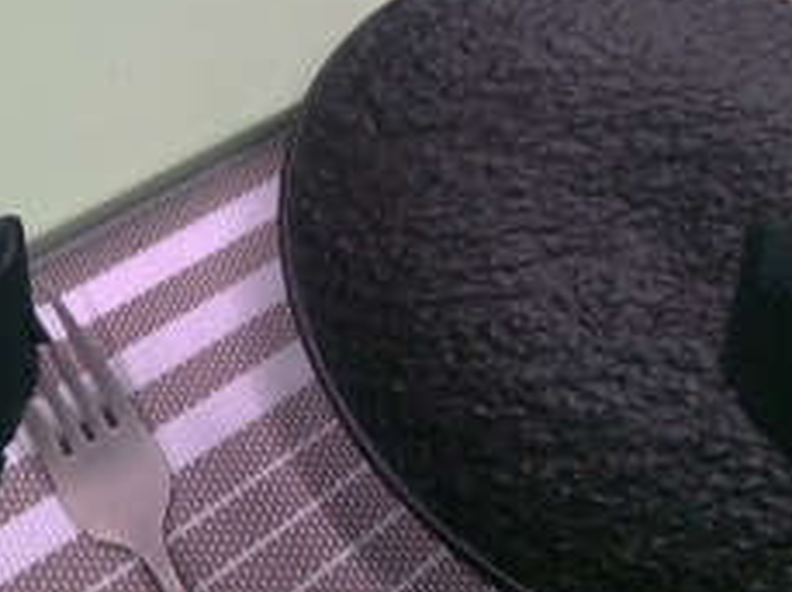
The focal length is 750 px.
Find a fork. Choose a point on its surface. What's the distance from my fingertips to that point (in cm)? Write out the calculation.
Where the fingertips would meet: at (369, 241), depth ≈ 11.2 cm
Fork: at (98, 455), depth ≈ 17.8 cm
Forward = object depth − fingertip depth = 17.8 − 11.2 = 6.6 cm
Right of the fingertips ≈ -5.9 cm
Down from the fingertips ≈ 5.5 cm
Distance = √(forward² + right² + down²) = √(6.6² + (-5.9)² + 5.5²) = 10.4 cm
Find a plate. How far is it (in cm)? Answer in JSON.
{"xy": [589, 105], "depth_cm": 23.2}
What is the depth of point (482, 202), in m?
0.211
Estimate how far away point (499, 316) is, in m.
0.193
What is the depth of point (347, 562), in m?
0.170
